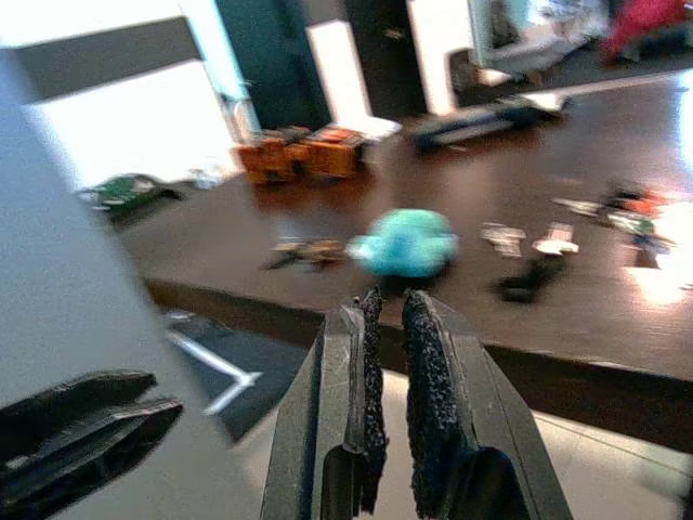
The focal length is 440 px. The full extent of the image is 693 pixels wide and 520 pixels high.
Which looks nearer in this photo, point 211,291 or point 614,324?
point 614,324

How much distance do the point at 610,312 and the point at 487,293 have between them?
0.081 metres

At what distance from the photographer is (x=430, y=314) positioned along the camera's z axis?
98 millimetres

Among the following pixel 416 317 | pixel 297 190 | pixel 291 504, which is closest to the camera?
pixel 291 504

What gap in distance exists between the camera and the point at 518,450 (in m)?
0.068

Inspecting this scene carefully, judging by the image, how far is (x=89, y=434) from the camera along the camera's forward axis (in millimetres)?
202

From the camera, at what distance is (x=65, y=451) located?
0.196m

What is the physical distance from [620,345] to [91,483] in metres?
0.284

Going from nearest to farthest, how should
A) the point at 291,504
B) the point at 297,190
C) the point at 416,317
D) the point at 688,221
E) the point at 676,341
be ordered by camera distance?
the point at 291,504
the point at 416,317
the point at 676,341
the point at 688,221
the point at 297,190

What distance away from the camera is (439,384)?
0.258ft

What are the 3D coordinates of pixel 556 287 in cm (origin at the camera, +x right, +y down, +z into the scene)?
(15.0, 2.5, 31.2)

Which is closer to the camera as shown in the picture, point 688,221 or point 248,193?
point 688,221

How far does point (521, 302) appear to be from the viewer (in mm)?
309

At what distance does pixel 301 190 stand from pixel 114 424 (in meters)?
0.600

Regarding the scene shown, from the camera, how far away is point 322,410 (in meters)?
0.072

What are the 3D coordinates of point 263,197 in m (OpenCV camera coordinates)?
(-0.151, -0.100, 0.804)

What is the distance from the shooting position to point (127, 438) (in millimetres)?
210

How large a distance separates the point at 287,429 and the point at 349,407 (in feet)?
0.036

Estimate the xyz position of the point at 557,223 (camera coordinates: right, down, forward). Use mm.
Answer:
(185, -25, 384)

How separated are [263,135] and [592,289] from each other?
70.6cm

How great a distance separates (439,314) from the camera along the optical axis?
0.097 metres

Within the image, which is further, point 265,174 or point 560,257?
point 265,174

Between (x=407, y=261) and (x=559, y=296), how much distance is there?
0.381 feet
